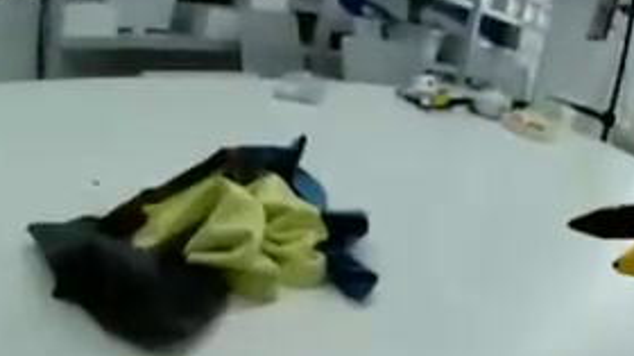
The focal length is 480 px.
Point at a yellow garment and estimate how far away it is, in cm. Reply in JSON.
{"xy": [259, 232], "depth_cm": 40.5}
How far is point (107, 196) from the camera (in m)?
0.54
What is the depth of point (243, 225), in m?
0.41
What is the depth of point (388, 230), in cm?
58.1
